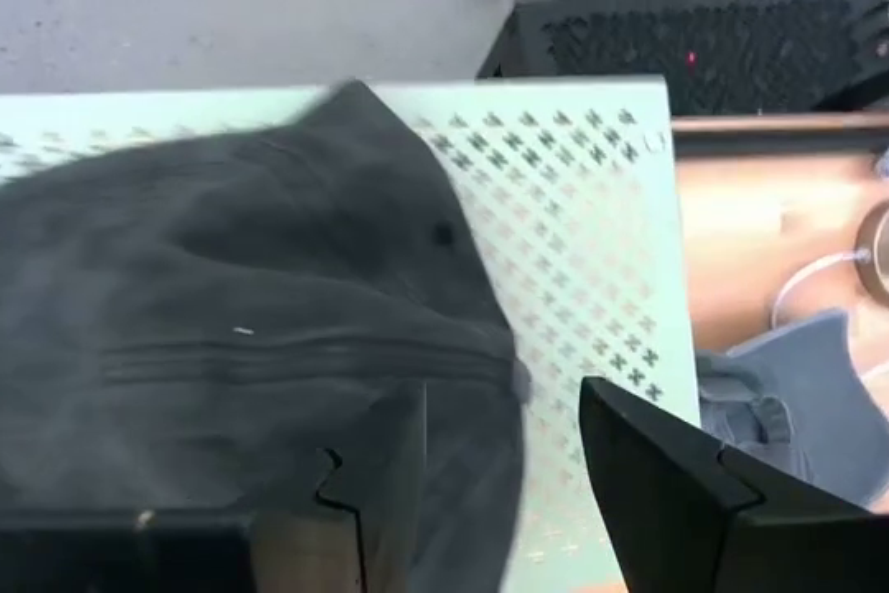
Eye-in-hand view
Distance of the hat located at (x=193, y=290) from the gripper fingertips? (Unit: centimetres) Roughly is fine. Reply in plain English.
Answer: Straight-line range from the fingertips to the hat located at (x=193, y=290): 13 centimetres.
